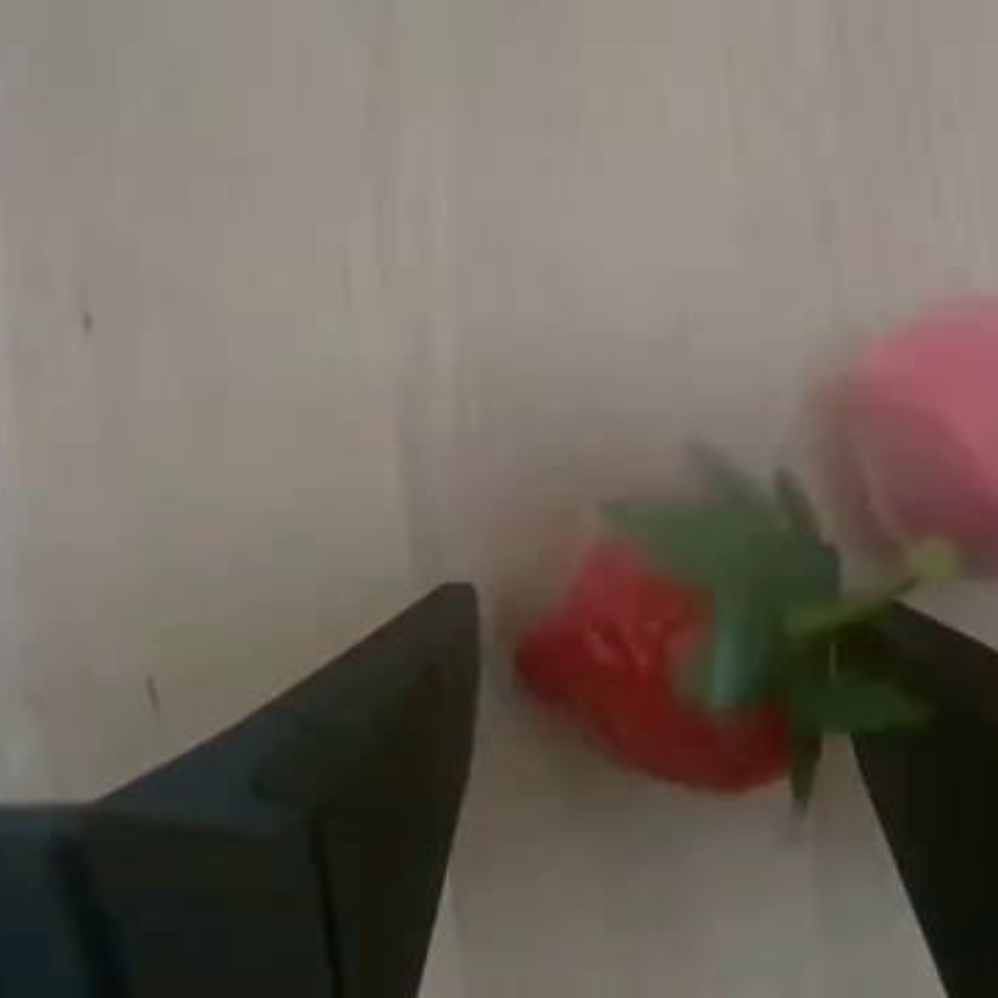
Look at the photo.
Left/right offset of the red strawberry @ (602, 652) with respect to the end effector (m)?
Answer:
left by 0.008
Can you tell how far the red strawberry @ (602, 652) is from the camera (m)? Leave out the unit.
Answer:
0.097
